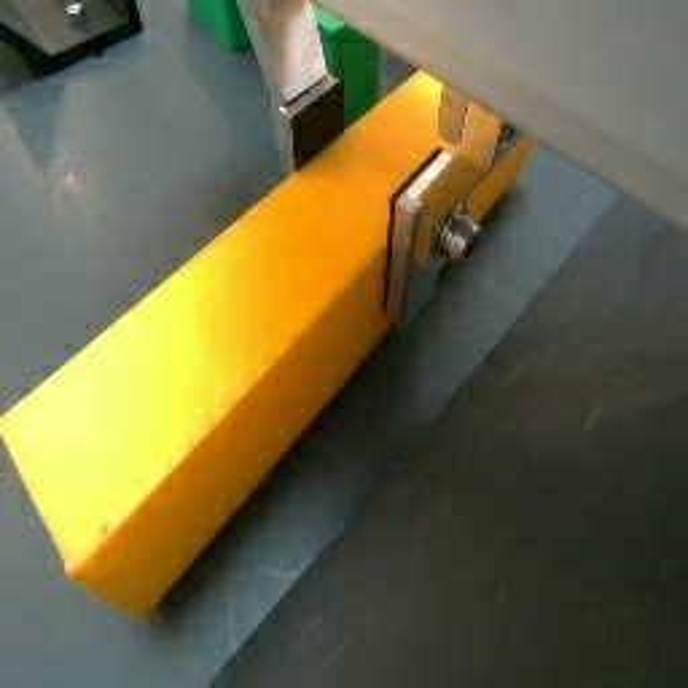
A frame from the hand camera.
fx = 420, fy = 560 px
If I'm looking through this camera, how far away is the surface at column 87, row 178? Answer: 20.5 cm
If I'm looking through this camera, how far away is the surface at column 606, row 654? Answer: 5.7 cm
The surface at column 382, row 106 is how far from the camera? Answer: 14.8 cm
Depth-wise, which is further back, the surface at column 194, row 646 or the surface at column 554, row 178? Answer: The surface at column 554, row 178
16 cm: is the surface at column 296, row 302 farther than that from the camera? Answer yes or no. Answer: No
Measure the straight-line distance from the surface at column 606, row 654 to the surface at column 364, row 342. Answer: 9.1 cm
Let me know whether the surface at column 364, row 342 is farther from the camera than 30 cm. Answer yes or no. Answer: No
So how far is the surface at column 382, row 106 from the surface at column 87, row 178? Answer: 15.0 cm
